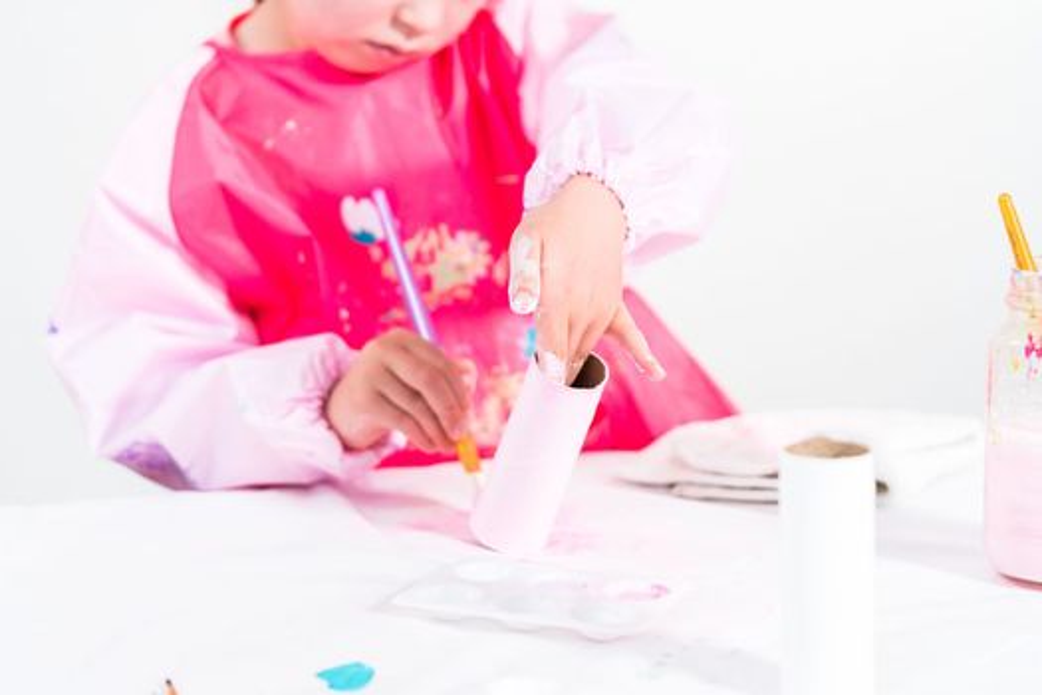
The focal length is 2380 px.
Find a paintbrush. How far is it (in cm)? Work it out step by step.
Location: (421, 316)
Edges: (374, 189), (481, 483)
Span in pixels = √((481 - 374)² + (483 - 189)²) = 313 px
Real span ≈ 16.1 cm
Distance = focal length × real span / span in pixels = 2380 × 16.1 / 313 = 122.4 cm
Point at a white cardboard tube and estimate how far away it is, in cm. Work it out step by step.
Location: (536, 459)
Edges: (497, 549), (590, 356)
Span in pixels = √((590 - 497)² + (549 - 356)²) = 214 px
Real span ≈ 9.6 cm
Distance = focal length × real span / span in pixels = 2380 × 9.6 / 214 = 106.8 cm
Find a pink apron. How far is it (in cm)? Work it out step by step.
Location: (441, 195)
Edges: (191, 88), (711, 417)
Span in pixels = √((711 - 191)² + (417 - 88)²) = 615 px
Real span ≈ 32.9 cm
Distance = focal length × real span / span in pixels = 2380 × 32.9 / 615 = 127.3 cm
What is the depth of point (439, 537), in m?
1.120
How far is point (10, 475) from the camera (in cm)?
169.6
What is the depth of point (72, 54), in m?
1.632
